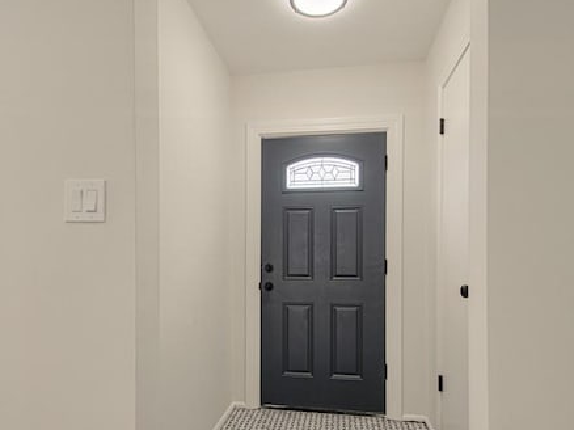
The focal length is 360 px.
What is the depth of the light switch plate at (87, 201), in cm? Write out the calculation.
Endpoints: (85, 179), (85, 222)
Physical size ≈ 11.6 cm
Size in the image = 222 - 179 = 43 px
Depth = focal length * physical size / size in the image = 360 * 11.6 / 43 = 97.1 cm
